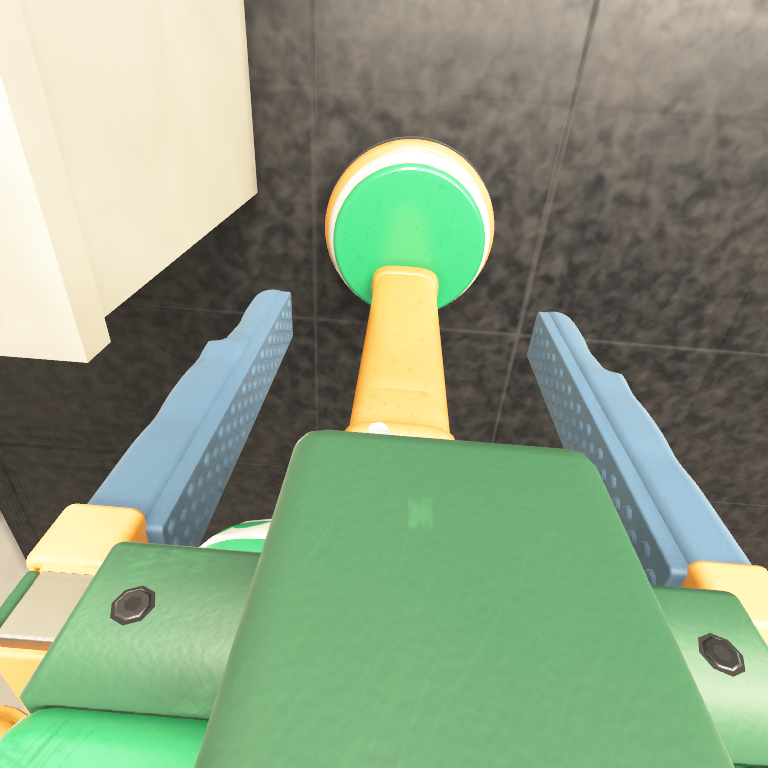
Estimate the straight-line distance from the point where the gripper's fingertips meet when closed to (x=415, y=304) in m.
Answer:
0.84

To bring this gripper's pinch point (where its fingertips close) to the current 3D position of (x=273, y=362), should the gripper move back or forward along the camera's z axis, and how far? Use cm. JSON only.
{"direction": "back", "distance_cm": 2.4}

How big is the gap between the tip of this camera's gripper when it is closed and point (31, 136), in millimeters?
472

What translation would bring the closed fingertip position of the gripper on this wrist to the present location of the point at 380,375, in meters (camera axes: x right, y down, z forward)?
(-0.015, 0.007, 0.596)

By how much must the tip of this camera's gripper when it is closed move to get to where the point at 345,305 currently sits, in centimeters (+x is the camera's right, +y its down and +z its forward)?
(-12.2, -20.9, 127.6)

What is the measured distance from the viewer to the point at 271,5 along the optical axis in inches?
42.12

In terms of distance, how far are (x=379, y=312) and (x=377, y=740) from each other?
95.0 cm

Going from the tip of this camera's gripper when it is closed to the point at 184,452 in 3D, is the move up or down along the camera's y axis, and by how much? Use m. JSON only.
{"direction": "down", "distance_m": 0.033}

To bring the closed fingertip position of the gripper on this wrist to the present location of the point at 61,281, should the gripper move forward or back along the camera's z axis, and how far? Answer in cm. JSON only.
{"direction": "forward", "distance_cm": 33.3}

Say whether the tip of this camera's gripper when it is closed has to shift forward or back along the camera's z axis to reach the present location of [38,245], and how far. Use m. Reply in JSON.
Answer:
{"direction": "forward", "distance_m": 0.314}

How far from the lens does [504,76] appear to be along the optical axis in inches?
44.06

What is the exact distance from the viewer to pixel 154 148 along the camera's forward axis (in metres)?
0.74

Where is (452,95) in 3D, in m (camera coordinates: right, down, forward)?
(0.159, -0.669, 1.144)

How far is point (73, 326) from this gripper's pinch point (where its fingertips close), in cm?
49.9

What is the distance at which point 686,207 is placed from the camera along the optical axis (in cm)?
125.1

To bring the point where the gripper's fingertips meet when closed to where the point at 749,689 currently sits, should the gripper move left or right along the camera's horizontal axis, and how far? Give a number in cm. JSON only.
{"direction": "right", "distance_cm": 3.0}

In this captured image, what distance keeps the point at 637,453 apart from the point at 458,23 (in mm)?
1260

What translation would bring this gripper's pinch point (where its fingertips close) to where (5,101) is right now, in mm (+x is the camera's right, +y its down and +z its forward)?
(-327, -217, 247)

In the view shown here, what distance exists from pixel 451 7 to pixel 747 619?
51.34 inches

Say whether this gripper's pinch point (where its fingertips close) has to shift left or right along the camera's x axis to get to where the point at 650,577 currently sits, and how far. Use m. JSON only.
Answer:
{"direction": "right", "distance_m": 0.035}
